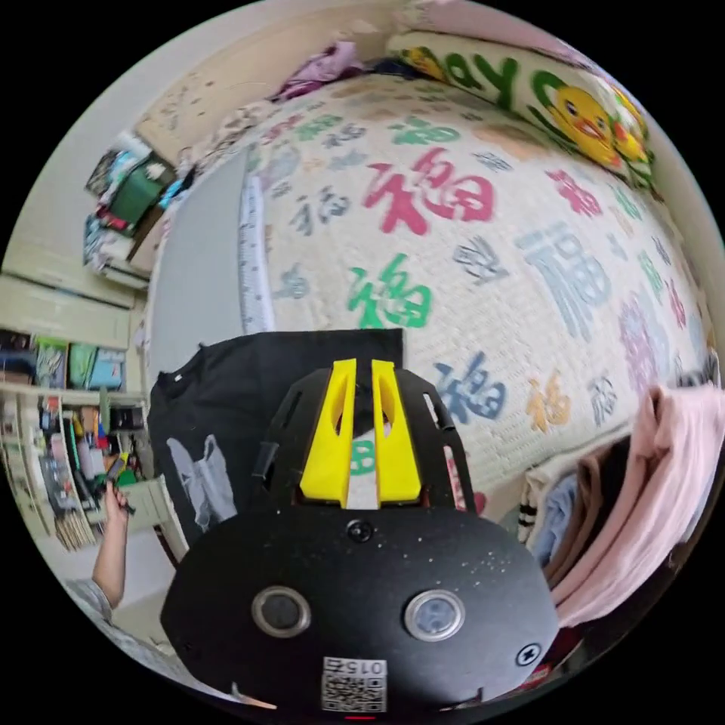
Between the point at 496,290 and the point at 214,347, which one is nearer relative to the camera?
the point at 496,290

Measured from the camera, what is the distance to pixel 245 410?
33.2 centimetres

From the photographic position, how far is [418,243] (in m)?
0.284

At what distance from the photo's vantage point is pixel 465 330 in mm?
261

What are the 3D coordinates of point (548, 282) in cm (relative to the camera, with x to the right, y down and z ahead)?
(26.7, -12.8, 22.8)

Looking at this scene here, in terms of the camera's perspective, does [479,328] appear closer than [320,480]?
No

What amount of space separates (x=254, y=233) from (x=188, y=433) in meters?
0.480

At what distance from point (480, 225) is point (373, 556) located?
0.388 metres

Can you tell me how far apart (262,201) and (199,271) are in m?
0.247

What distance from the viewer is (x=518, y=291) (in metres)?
0.242

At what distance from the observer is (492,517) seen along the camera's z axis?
22.9 centimetres

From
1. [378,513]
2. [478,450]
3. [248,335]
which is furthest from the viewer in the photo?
[248,335]

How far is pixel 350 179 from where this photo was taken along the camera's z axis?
33.3 centimetres

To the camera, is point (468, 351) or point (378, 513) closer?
point (378, 513)

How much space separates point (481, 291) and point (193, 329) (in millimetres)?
595

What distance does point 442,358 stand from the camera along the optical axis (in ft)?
0.875

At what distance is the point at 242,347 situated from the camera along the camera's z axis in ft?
1.137

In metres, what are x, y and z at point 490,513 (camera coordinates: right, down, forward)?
(0.177, 0.203, 0.231)

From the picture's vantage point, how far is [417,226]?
28.6cm

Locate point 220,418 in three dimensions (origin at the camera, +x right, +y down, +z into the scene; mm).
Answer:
(-277, 91, 350)

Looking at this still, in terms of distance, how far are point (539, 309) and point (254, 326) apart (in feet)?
1.500

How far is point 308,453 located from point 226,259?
53.7cm

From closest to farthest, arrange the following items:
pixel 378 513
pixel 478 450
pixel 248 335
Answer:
pixel 378 513, pixel 478 450, pixel 248 335
